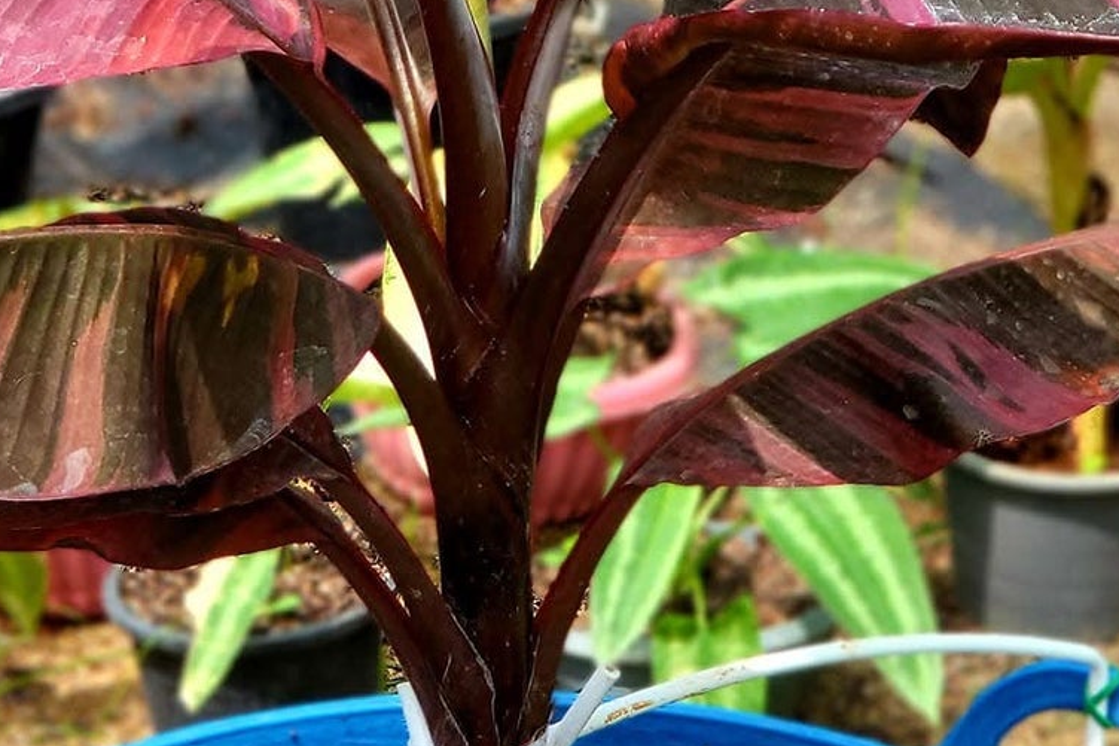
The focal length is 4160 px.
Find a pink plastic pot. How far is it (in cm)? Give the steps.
Position in the image: (569, 450)
Endpoints: (401, 495), (695, 380)
Apparent size = √((695 - 401)² + (495 - 380)²) = 316 px
Physical size ≈ 18.5 cm
Distance from the camera = focal length · physical size / apparent size = 4160 · 18.5 / 316 = 243.5 cm
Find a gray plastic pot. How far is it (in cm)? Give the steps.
Position in the image: (256, 661)
Endpoints: (139, 658), (380, 670)
Apparent size = √((380 - 139)² + (670 - 658)²) = 241 px
Physical size ≈ 13.1 cm
Distance from the camera = focal length · physical size / apparent size = 4160 · 13.1 / 241 = 226.1 cm
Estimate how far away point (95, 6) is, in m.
1.527
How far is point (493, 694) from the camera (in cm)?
162.4
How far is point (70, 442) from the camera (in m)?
1.471
